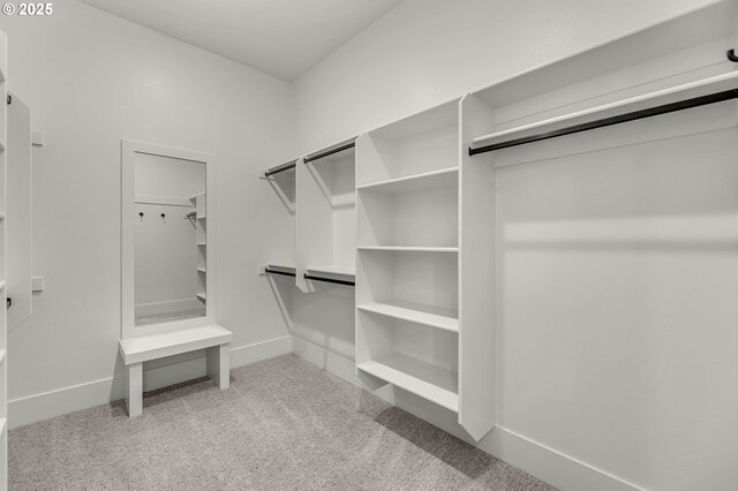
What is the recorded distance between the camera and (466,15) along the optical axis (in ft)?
6.30

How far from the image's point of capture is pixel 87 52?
7.64 ft

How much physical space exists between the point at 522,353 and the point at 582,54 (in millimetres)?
1414

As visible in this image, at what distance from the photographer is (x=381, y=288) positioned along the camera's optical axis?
7.44 ft

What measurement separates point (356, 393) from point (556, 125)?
7.37 ft

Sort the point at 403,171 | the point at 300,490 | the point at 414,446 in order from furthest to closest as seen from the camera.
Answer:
the point at 403,171 → the point at 414,446 → the point at 300,490

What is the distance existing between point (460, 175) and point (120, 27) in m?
2.83

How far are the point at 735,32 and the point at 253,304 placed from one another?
3476mm

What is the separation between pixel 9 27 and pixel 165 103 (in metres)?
0.89

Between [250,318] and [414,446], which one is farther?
[250,318]

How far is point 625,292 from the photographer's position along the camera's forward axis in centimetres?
141

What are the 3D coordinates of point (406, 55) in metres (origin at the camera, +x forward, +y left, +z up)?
(2.26, -0.26, 1.33)

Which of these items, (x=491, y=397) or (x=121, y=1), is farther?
(x=121, y=1)

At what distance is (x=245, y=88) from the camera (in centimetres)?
313

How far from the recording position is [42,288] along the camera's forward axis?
2.18 metres

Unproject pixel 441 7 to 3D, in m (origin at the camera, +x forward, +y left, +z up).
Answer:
(2.05, -0.46, 1.51)

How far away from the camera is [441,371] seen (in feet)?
6.68

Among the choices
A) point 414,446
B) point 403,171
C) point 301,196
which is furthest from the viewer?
point 301,196

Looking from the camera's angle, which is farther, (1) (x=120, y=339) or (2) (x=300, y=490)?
(1) (x=120, y=339)

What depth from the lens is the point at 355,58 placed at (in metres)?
2.67

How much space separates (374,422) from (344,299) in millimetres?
1004

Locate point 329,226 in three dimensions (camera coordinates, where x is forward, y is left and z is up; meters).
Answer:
(2.88, 0.36, 0.17)

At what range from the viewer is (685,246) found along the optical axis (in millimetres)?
1278
